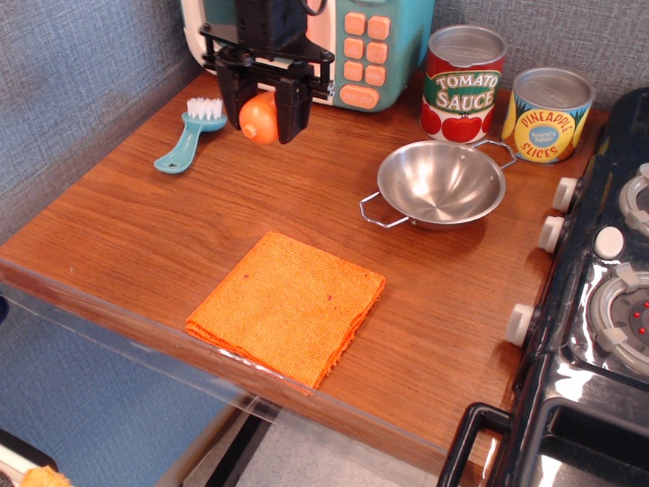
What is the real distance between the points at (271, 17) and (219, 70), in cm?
6.2
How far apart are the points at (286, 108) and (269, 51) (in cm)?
3.9
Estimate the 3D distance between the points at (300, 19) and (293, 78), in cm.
4.3
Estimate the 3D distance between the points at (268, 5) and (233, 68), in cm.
5.8
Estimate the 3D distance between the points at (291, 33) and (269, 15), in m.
0.029
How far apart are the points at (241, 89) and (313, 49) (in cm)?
6.7
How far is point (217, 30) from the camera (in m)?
0.421
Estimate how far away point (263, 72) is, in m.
0.419
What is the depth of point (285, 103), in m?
0.413
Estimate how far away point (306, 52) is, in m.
0.395
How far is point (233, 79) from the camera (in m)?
0.424
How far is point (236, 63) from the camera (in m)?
0.424
